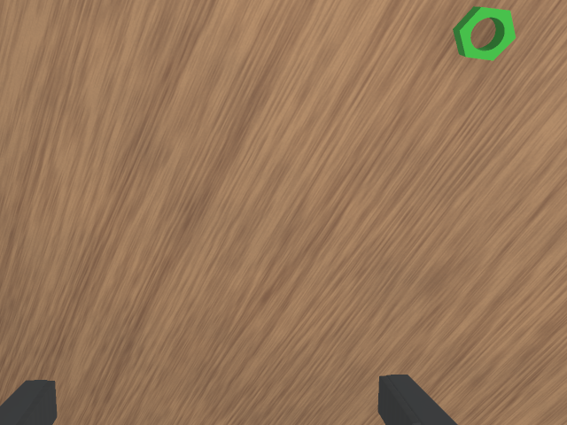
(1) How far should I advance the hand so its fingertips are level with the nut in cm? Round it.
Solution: 6
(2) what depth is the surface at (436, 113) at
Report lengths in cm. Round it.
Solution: 18
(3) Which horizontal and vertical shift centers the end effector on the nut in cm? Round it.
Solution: 10 right and 10 up
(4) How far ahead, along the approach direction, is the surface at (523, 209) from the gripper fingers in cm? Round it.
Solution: 8
